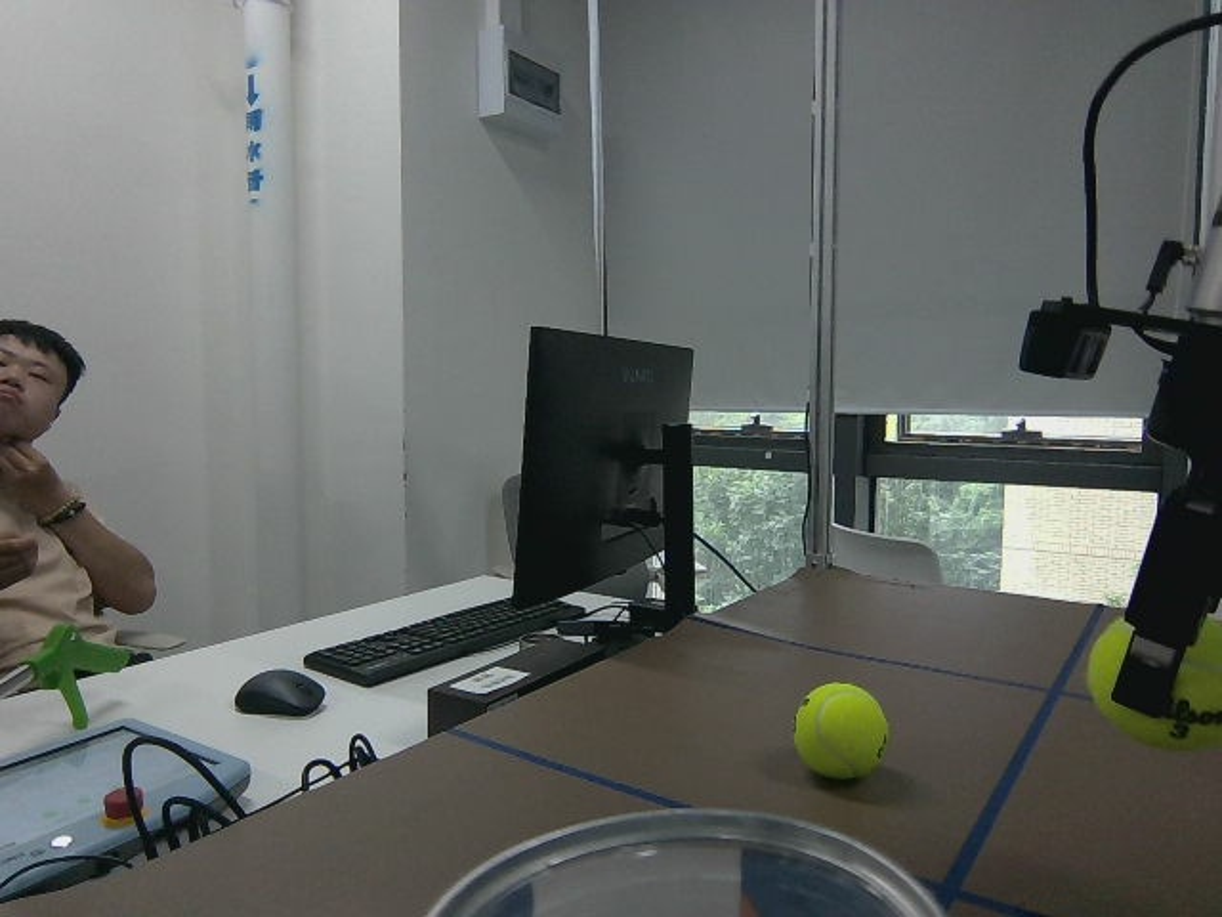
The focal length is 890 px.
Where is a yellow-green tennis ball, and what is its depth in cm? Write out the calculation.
Pixel: (837, 725)
Edge pixels: (841, 682), (841, 778)
Span in pixels = 778 − 682 = 96 px
Actual span ≈ 6.7 cm
Distance = focal length × actual span / span in pixels = 890 × 6.7 / 96 = 62.1 cm
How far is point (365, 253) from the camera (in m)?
2.38
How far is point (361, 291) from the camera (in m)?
2.40
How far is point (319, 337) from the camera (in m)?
2.49
